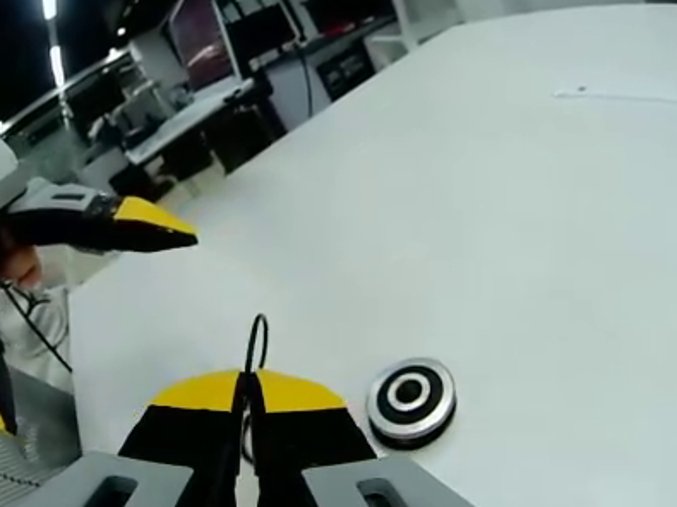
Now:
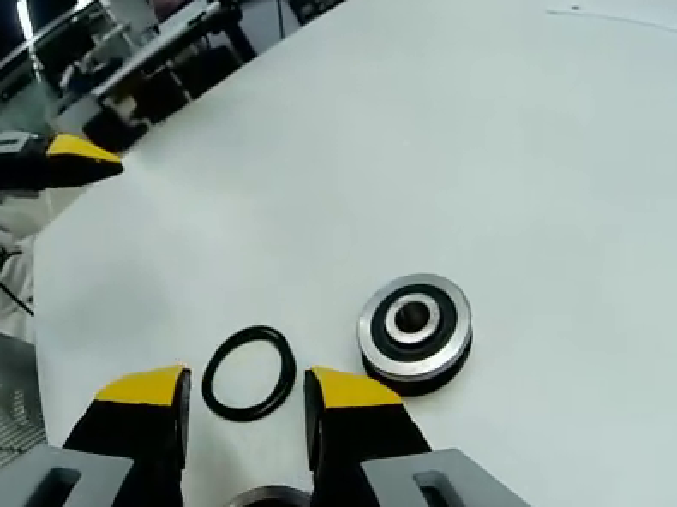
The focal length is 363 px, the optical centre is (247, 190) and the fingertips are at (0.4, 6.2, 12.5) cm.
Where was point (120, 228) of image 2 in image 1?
[162, 295]
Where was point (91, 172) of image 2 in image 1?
[161, 240]
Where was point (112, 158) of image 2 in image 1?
[185, 229]
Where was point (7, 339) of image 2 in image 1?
[33, 381]
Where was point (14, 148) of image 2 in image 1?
[79, 205]
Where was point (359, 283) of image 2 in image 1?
[367, 358]
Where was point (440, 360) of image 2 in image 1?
[427, 423]
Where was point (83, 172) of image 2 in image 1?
[152, 238]
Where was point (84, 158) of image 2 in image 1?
[156, 226]
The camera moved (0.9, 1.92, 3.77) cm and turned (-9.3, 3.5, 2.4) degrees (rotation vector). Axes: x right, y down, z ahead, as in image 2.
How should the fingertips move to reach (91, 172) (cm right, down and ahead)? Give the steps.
Same point in image 1: (161, 240)
Lens distortion: too large to triangulate
Depth: about 19.4 cm
Right of the camera: about -8.9 cm
Down from the camera: about -1.1 cm
From the fingertips = (right, down, depth) - fingertips = (-8.9, -1.1, 19.4) - (0.4, 6.2, 12.5) = (-9.3, -7.3, 6.9) cm
Between the fingers? no
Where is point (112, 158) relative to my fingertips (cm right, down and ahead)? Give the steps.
Same point in image 1: (185, 229)
Lens distortion: too large to triangulate
Depth: about 19.4 cm
Right of the camera: about -7.6 cm
Down from the camera: about -1.8 cm
From the fingertips = (right, down, depth) - fingertips = (-7.6, -1.8, 19.4) - (0.4, 6.2, 12.5) = (-8.0, -8.0, 6.9) cm
Between the fingers? no
